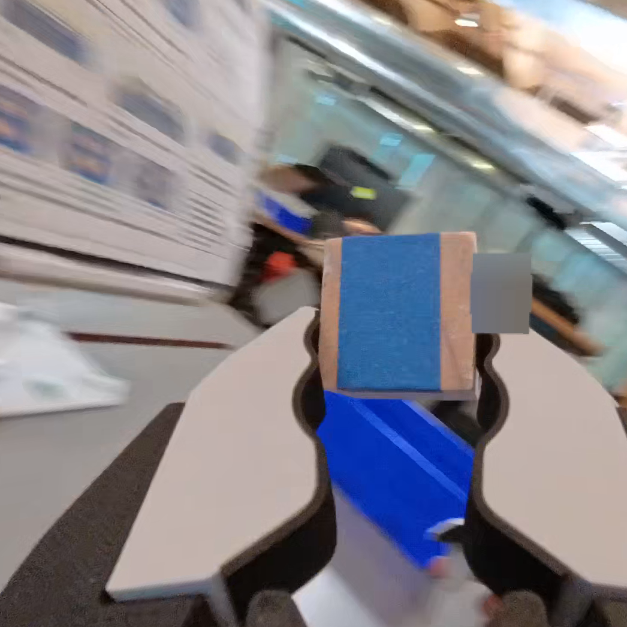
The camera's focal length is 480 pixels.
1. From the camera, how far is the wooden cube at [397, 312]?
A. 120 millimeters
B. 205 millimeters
A
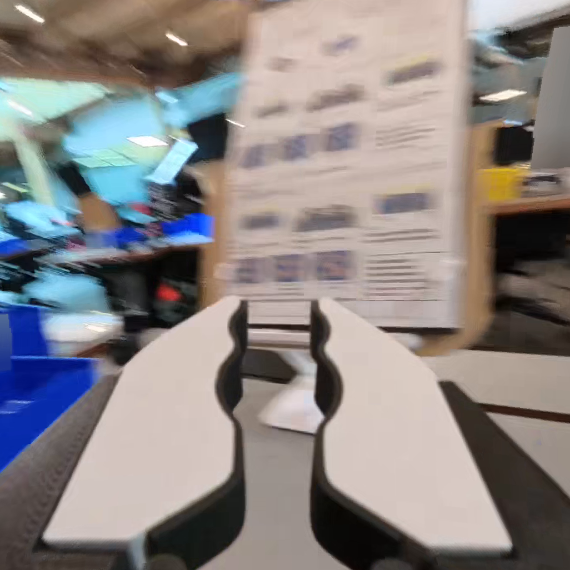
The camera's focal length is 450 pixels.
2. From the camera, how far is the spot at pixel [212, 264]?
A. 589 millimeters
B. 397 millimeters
A
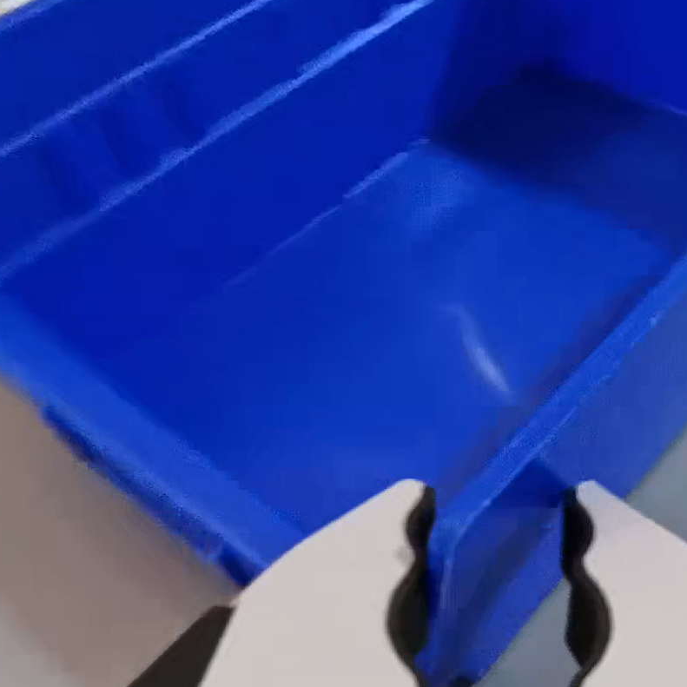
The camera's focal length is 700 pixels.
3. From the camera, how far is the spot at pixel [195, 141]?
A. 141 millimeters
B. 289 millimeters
B
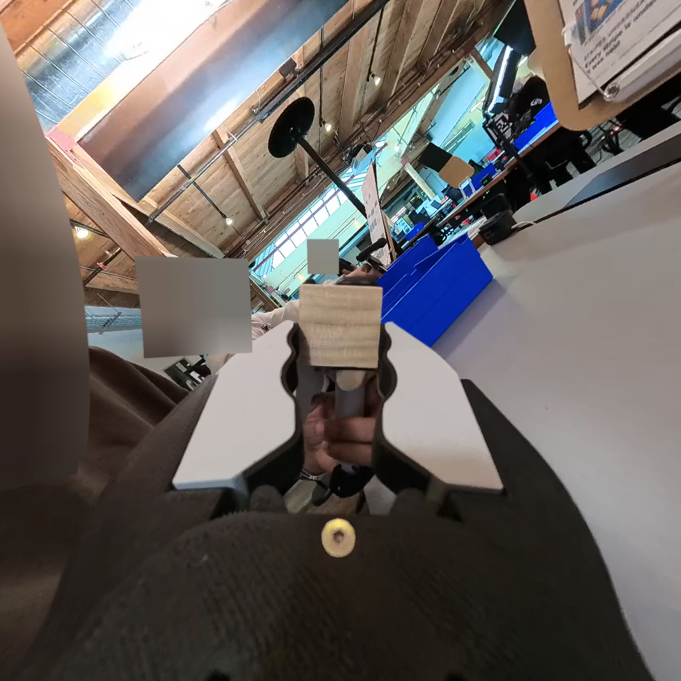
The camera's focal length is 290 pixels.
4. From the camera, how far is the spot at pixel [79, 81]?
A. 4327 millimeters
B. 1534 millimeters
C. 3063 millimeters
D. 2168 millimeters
B
